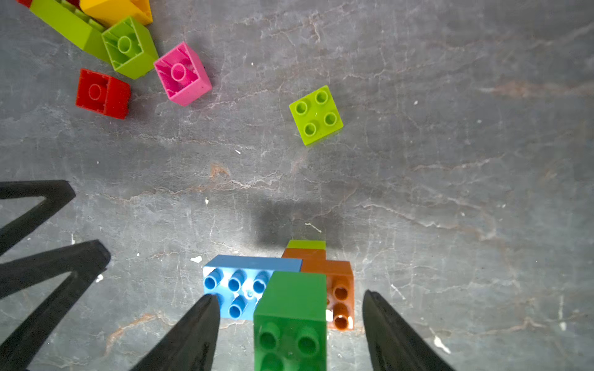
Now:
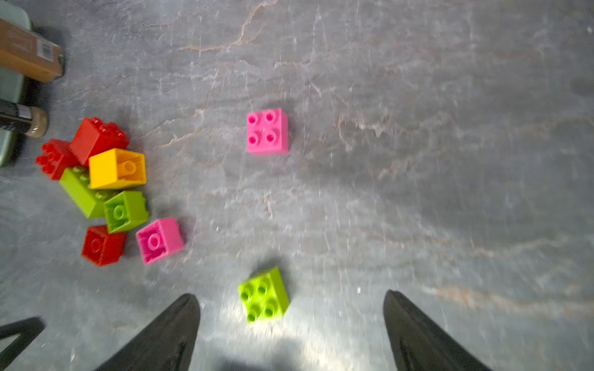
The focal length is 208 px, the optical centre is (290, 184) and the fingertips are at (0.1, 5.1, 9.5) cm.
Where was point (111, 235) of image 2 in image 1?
[115, 80]
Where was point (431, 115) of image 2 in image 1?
out of view
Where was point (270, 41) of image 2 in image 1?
out of view
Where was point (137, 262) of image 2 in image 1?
[149, 121]
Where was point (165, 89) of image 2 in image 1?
out of view
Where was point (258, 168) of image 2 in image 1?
out of view
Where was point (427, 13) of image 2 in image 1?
out of view
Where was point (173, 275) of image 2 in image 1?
[198, 126]
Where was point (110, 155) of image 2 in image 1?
out of view
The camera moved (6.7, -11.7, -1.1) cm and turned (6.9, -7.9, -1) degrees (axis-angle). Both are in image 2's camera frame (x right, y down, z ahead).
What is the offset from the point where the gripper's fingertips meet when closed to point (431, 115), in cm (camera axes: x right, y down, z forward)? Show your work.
Match in image 1: out of view, so can't triangulate
Depth ≈ 15.6 cm
Right of the camera ≈ 10.6 cm
Down from the camera ≈ -4.9 cm
From the fingertips = (right, down, depth) − fingertips = (10.6, -4.9, 15.6) − (0.1, 5.1, 9.5) = (10.5, -10.0, 6.1) cm
Is that point where the fingertips would close? no
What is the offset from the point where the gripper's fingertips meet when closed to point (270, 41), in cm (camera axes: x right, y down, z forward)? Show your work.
Match in image 1: out of view, so can't triangulate
Depth ≈ 19.9 cm
Right of the camera ≈ -2.0 cm
Down from the camera ≈ -12.8 cm
From the fingertips = (right, down, depth) − fingertips = (-2.0, -12.8, 19.9) − (0.1, 5.1, 9.5) = (-2.1, -17.9, 10.4) cm
Is that point where the fingertips would close? no
